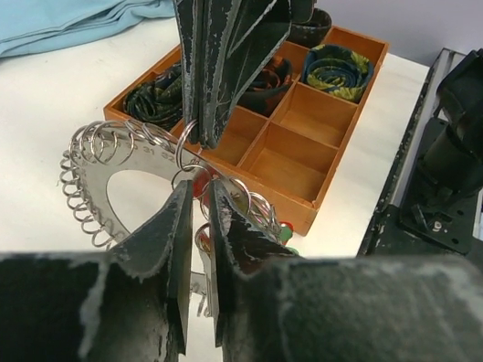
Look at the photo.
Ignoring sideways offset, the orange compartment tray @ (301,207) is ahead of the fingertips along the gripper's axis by 3.4 in.
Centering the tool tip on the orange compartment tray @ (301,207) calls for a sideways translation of 3.7 in right.
